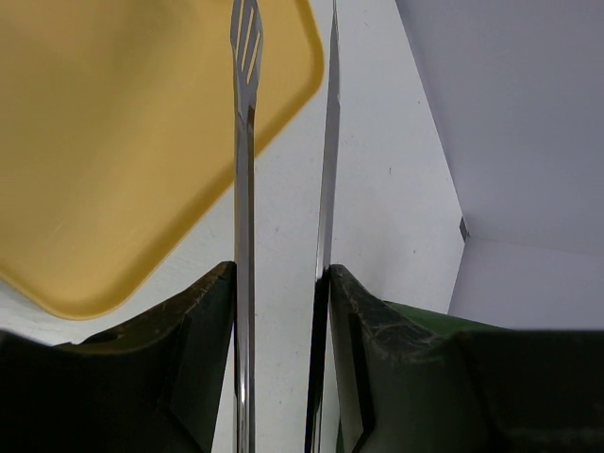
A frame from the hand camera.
How far is the yellow tray @ [118, 126] from where the fingertips are?
Options: 15 cm | 6 cm | 9 cm
15 cm
